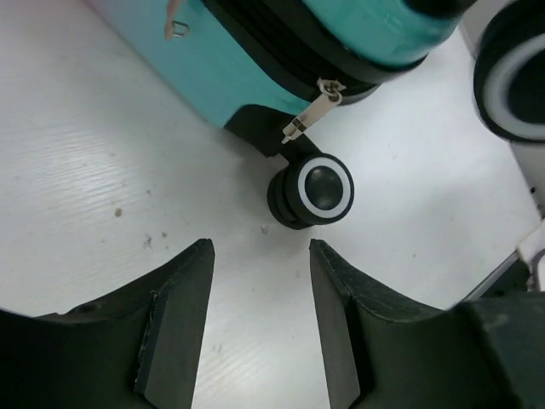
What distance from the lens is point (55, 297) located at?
19.0cm

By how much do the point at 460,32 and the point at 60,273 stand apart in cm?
63.2

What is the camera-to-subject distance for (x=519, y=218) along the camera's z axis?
48.6cm

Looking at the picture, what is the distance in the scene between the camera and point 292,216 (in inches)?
10.30

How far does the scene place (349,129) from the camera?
351 mm

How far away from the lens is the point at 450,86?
485 millimetres

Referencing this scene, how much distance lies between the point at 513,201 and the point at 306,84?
44.7cm

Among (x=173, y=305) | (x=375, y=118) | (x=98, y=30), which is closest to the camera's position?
(x=173, y=305)

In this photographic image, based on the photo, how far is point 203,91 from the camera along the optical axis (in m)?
0.240

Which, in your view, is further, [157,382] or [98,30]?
[98,30]

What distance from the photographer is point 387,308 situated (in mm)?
74

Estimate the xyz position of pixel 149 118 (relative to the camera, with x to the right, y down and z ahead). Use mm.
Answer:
(-91, -64, 244)

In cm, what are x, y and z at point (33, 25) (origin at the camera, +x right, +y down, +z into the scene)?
(-15.8, -11.7, 22.1)

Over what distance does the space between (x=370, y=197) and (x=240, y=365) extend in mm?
200

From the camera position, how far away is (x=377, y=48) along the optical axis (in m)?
0.158

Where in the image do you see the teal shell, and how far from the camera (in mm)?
(230,68), 206 mm

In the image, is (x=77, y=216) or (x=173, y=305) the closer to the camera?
(x=173, y=305)

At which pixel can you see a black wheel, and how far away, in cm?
[319, 188], 25.4 cm

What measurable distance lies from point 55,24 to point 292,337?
0.907 feet
